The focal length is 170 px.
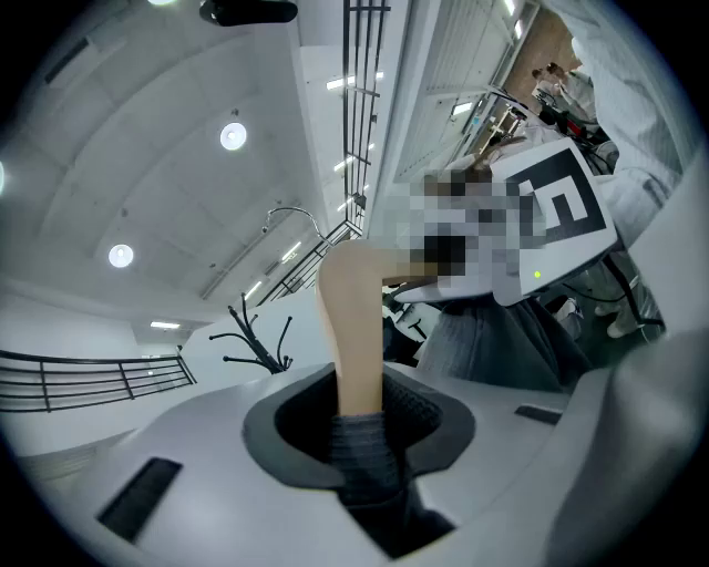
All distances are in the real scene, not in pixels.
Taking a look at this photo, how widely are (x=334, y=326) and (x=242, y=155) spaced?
16.607 feet

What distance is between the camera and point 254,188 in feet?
12.915

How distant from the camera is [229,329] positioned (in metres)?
2.823

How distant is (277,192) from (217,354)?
472.5 centimetres

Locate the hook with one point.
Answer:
(294, 209)

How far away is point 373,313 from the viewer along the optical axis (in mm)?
101

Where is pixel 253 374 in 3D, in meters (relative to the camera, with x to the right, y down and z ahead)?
(-1.833, 1.672, 2.516)

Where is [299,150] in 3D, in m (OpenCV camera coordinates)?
(-1.534, -3.690, 3.807)

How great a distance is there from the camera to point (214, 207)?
3.384 meters

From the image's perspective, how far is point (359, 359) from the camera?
9.5cm

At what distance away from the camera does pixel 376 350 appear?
9.7 centimetres

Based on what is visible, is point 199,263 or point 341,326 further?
point 199,263

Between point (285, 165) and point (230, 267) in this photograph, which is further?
point (230, 267)

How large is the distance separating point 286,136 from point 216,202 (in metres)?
2.458

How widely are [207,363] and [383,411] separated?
13.632 ft

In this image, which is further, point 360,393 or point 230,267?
point 230,267

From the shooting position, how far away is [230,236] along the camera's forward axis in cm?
438.0

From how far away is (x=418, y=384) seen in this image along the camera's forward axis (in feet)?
0.235
